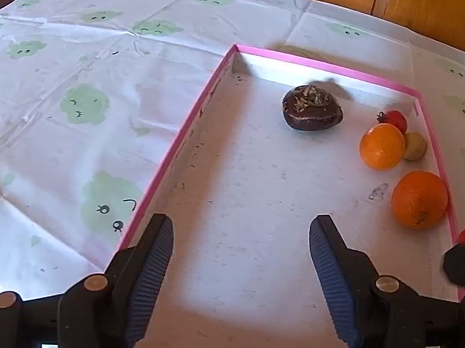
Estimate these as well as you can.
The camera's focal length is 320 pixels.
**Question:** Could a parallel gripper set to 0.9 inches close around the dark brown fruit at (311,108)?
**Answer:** no

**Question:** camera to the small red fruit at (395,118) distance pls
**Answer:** 24.6 centimeters

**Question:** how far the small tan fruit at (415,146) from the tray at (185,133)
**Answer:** 17.7 centimeters

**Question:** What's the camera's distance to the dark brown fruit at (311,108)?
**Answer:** 24.1 centimeters

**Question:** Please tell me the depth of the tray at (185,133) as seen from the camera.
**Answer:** 21.0 centimeters

